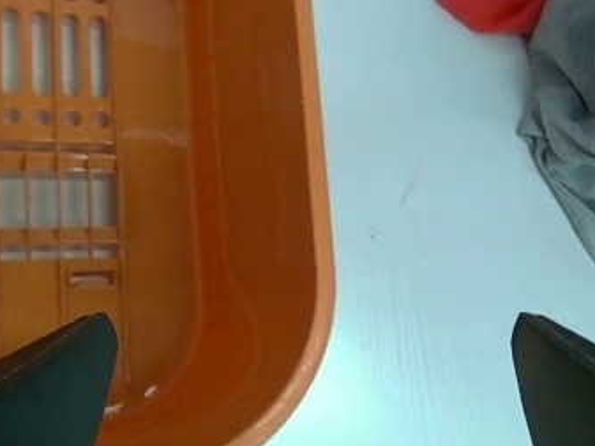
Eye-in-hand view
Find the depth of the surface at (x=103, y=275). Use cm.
I'd estimate 38.1 centimetres.
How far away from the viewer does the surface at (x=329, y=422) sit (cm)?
The depth is 42.8 centimetres.
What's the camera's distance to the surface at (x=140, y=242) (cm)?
Somewhere near 39.2 centimetres.
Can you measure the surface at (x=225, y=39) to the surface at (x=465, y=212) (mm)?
My estimate is 221 millimetres.
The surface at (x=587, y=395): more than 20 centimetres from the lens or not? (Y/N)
N
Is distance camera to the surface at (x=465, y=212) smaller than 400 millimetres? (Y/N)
N
